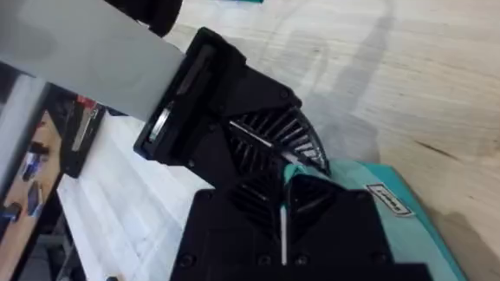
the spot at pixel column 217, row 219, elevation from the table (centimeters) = 19.1
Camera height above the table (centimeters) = 26.2
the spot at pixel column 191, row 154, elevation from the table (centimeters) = 13.5
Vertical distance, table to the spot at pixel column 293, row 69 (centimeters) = 0.0
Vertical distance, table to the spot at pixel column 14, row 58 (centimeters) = 24.2
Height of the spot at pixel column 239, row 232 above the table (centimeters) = 19.0
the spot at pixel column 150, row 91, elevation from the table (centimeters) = 17.2
